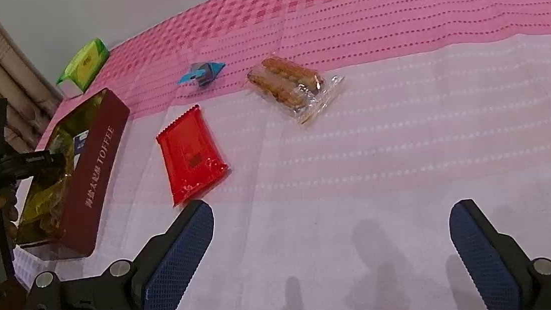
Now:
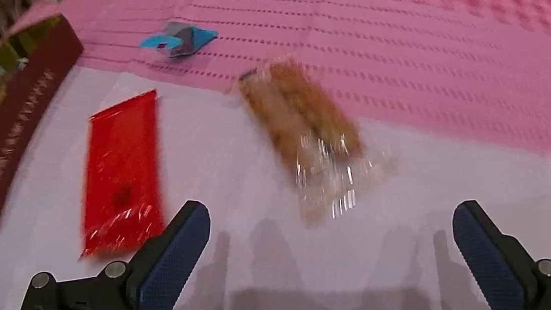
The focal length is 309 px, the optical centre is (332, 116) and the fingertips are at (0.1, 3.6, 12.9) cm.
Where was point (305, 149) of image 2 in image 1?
[293, 91]
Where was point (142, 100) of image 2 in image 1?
[190, 112]
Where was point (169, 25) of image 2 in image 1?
[191, 67]
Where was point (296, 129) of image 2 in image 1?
[285, 84]
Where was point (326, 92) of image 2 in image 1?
[300, 67]
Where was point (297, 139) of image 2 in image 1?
[287, 88]
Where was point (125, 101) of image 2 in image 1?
[179, 117]
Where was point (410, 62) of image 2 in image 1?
[345, 32]
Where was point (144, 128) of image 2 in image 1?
[197, 124]
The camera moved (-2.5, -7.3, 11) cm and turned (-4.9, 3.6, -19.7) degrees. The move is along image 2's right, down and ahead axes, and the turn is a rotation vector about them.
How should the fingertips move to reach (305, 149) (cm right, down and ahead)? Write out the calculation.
Match in image 1: (293, 91)
Lens distortion: small
Without the rotation = (293, 91) rotated by (4.9, -3.6, 19.7) degrees = (288, 49)
Disparity in y = 49 - 149 = -100 px
Pixels from centre = 49 - 116 = -67 px
Depth = (focal length × move down - pixels from centre × move ahead) / disparity = (309 × (-7.3) - (-67) × 11) / (-100) = (-2255.7 - (-737)) / (-100) = -1518.7 / (-100) = 15.2 cm
Right of the camera = (x - centre x) × depth / focal length = (305 - 332) × 15.2 / 309 = -1.3 cm
Down from the camera = (y - centre y) × depth / focal length = (149 - 116) × 15.2 / 309 = 1.6 cm
From the fingertips = (right, down, depth) - fingertips = (-1.3, 1.6, 15.2) - (0.1, 3.6, 12.9) = (-1.4, -2.0, 2.3) cm
Between the fingers? no
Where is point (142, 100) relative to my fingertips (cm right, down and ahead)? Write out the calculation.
Match in image 1: (190, 112)
Lens distortion: too large to triangulate
Estimated depth ≈ 18.6 cm
Right of the camera ≈ -13.3 cm
Down from the camera ≈ -1.1 cm
From the fingertips = (right, down, depth) - fingertips = (-13.3, -1.1, 18.6) - (0.1, 3.6, 12.9) = (-13.4, -4.7, 5.7) cm
Between the fingers? no
